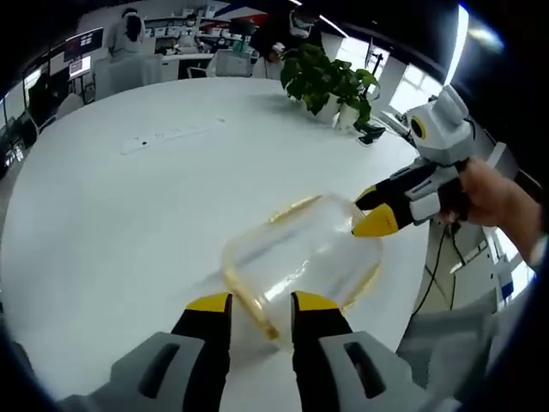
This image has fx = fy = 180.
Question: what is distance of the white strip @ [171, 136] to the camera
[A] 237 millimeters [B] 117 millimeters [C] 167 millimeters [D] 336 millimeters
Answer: D

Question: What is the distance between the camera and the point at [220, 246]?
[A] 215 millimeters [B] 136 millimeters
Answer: A

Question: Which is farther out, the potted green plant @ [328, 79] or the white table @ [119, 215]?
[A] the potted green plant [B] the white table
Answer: A

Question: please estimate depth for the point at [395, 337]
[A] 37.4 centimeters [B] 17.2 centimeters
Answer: B

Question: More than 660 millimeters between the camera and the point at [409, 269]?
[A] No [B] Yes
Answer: A

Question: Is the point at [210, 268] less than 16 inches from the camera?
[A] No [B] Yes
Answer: B

